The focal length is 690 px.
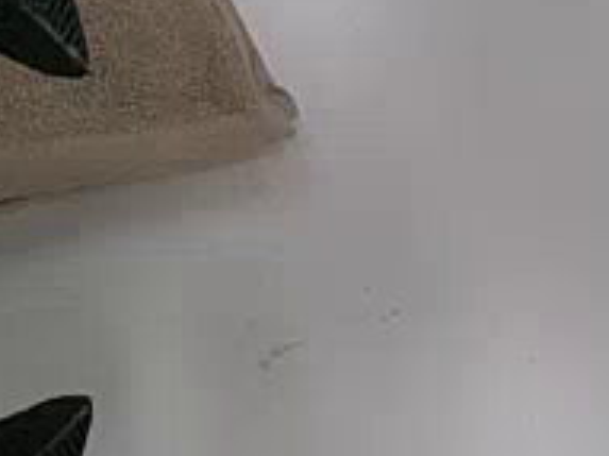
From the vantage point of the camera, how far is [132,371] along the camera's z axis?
0.229 m

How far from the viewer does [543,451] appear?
0.265 m

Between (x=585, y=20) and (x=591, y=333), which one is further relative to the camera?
(x=585, y=20)

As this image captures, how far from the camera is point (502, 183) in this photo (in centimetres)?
31.3

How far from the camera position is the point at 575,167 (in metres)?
0.332

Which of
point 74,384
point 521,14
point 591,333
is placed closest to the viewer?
point 74,384

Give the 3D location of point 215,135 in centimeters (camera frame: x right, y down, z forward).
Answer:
(-3.3, -3.5, 26.4)

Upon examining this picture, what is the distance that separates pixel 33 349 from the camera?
0.727 feet

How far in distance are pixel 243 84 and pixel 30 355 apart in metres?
0.123

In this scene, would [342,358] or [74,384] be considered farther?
[342,358]

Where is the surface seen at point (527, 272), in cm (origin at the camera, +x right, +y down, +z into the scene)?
(9.8, 2.0, 29.7)

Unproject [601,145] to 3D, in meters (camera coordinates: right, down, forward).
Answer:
(0.152, -0.043, 0.344)

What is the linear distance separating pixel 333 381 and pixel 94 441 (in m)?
0.082

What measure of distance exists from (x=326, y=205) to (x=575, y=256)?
12.2 cm

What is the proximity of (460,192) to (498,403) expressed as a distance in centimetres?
9.2

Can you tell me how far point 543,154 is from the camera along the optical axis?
328 millimetres

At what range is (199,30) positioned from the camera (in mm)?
277

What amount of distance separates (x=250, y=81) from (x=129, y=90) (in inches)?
1.77

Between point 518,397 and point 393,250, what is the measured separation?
0.253 ft

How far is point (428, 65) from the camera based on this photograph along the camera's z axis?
0.326 m

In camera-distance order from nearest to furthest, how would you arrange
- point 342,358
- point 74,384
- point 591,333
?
point 74,384, point 342,358, point 591,333

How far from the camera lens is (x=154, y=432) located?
8.79 inches

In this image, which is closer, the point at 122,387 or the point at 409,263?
the point at 122,387
